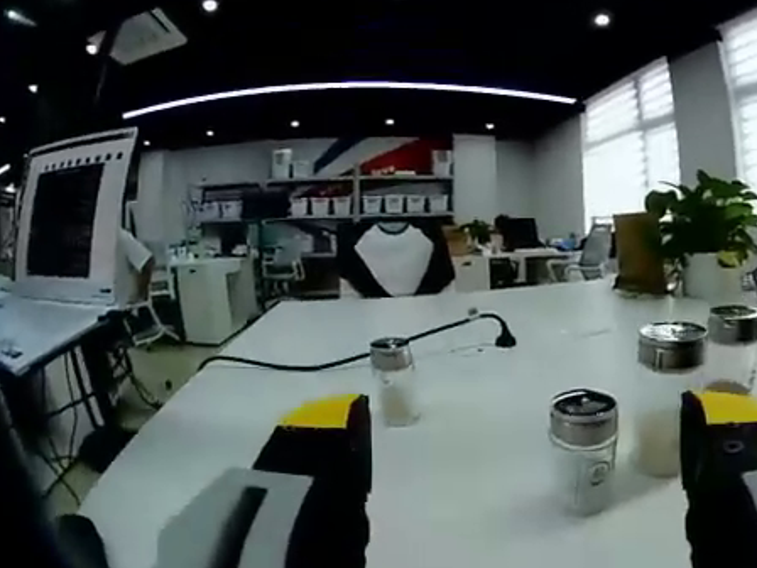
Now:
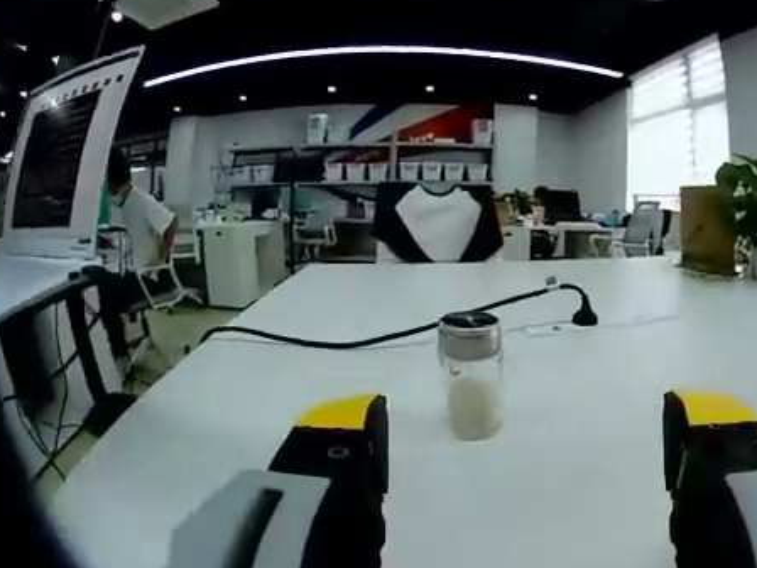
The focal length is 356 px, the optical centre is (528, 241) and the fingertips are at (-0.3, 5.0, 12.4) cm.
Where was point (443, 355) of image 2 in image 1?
[375, 369]
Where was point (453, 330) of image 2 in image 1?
[378, 350]
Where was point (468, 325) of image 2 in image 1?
[388, 346]
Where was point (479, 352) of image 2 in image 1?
[396, 366]
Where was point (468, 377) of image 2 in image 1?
[395, 386]
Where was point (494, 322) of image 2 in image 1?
[405, 344]
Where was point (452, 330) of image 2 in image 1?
[377, 350]
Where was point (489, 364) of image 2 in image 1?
[408, 375]
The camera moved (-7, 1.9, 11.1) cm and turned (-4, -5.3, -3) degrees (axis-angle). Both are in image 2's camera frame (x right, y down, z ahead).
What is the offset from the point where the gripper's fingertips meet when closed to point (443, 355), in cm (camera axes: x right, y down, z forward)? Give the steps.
Same point in image 1: (375, 369)
Lens distortion: too large to triangulate
Depth ≈ 22.5 cm
Right of the camera ≈ -5.7 cm
Down from the camera ≈ 7.7 cm
From the fingertips = (right, down, depth) − fingertips = (-5.7, 7.7, 22.5) − (-0.3, 5.0, 12.4) = (-5.4, 2.7, 10.1) cm
Between the fingers? no
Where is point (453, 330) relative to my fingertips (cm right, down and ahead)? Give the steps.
Same point in image 1: (378, 350)
Lens distortion: too large to triangulate
Depth ≈ 22.2 cm
Right of the camera ≈ -4.9 cm
Down from the camera ≈ 5.8 cm
From the fingertips = (right, down, depth) − fingertips = (-4.9, 5.8, 22.2) − (-0.3, 5.0, 12.4) = (-4.6, 0.8, 9.8) cm
Between the fingers? no
